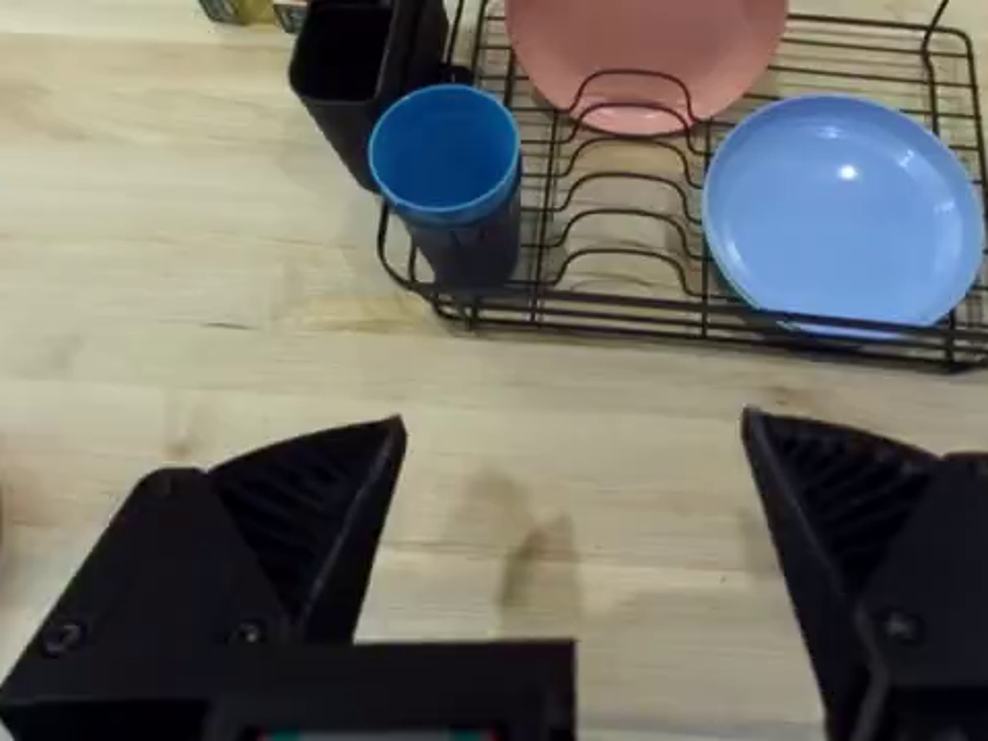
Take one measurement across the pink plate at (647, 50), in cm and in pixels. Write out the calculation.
Real size ~ 16.4 cm
Opposite edges: (521, 67), (766, 67)
Size in pixels = 766 - 521 = 245 px
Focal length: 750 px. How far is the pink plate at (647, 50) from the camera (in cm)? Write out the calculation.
Distance from the camera = focal length * real size / size in pixels = 750 * 16.4 / 245 = 50.2 cm
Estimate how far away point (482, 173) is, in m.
0.451
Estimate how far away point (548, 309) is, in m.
0.495
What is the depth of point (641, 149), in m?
0.543
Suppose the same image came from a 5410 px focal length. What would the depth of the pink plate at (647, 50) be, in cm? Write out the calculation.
Distance from the camera = focal length * real size / size in pixels = 5410 * 16.4 / 245 = 362.1 cm
